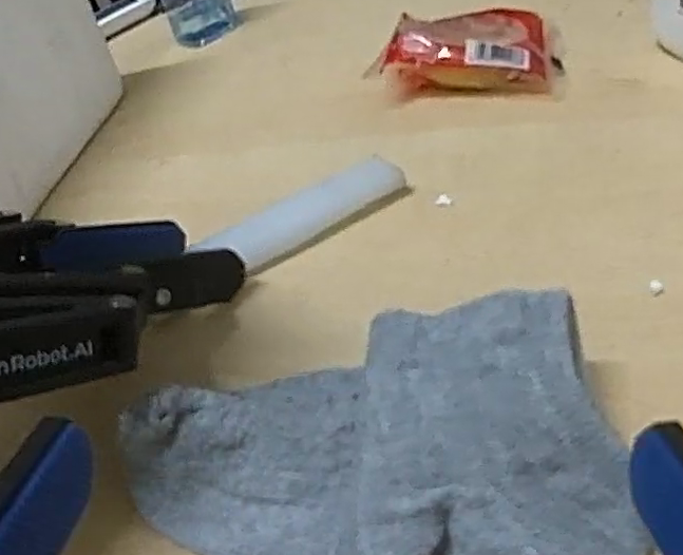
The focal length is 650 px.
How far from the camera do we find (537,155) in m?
0.241

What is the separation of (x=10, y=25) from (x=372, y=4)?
223 millimetres

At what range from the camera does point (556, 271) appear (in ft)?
0.649

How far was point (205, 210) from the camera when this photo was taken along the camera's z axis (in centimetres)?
27.2

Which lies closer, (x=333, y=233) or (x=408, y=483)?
(x=408, y=483)

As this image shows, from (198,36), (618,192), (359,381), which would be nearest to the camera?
(359,381)

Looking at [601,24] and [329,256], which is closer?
[329,256]

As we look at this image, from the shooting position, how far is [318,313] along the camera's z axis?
0.212m

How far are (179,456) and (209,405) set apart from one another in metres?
0.017

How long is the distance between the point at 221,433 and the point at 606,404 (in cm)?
10.3

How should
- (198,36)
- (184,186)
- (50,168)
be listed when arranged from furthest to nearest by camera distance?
(198,36), (50,168), (184,186)

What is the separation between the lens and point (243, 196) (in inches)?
10.69

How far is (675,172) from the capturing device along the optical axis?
214mm

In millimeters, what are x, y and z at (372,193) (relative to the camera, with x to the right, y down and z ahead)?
(11, -31, 239)

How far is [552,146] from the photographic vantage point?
0.795ft

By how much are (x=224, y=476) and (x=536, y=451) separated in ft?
0.272

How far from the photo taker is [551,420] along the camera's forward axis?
0.136 m

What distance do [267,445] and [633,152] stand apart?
0.562 ft

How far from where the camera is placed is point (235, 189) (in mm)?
278

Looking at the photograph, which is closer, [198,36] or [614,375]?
[614,375]

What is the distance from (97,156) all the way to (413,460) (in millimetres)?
271

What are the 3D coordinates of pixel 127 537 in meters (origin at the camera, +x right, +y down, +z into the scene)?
(-0.061, 0.075, 0.169)

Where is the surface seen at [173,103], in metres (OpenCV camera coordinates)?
(-0.098, -0.099, 0.357)
